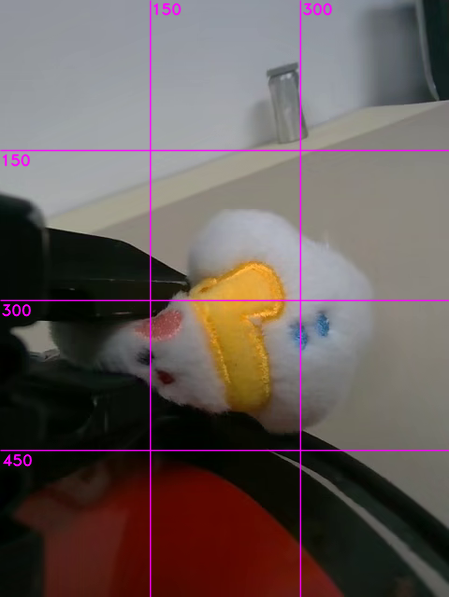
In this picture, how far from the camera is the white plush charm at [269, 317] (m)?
0.069 m
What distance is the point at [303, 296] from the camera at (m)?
0.072 m
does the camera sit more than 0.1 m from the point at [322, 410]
no
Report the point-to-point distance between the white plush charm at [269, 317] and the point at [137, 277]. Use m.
0.025 m
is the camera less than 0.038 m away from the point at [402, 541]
no
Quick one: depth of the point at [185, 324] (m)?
0.068 m
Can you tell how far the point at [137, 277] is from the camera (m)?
0.067 m
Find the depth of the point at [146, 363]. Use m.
0.069 m
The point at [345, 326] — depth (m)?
0.074 m
